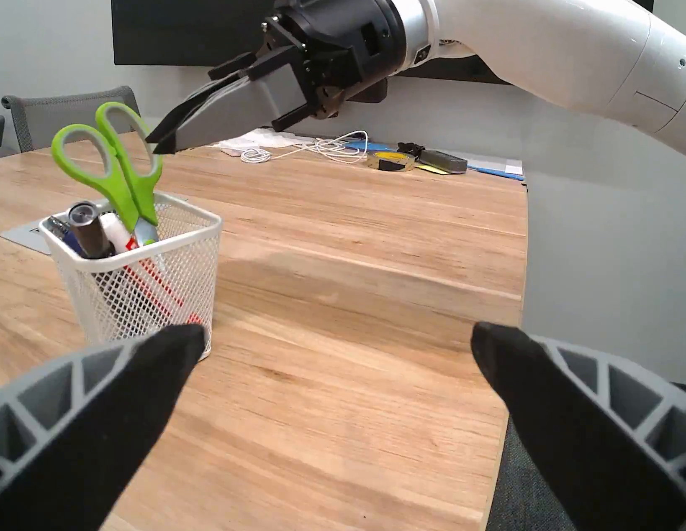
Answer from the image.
Q1. How far does pixel (53, 289) lie from the point of view of this shot?
a: 0.374 m
b: 0.806 m
c: 0.174 m
d: 0.081 m
A1. a

Q2. How far does pixel (543, 285) lie from the point of view of this shot?
a: 1.257 m
b: 2.181 m
A2. a

Q3. How far does pixel (660, 300) lie from the point of view of this shot?
a: 1.145 m
b: 0.698 m
c: 0.425 m
d: 1.878 m
A3. a

Q4. How far does pixel (210, 348) lie from the point of view of this shot?
a: 0.322 m
b: 0.628 m
A4. a

Q5. How far does pixel (173, 387) lie from the point of view of this shot?
a: 0.149 m
b: 0.087 m
A5. b

Q6. How far does pixel (655, 309) lie from the point of view of this shot?
a: 1.881 m
b: 1.162 m
A6. b

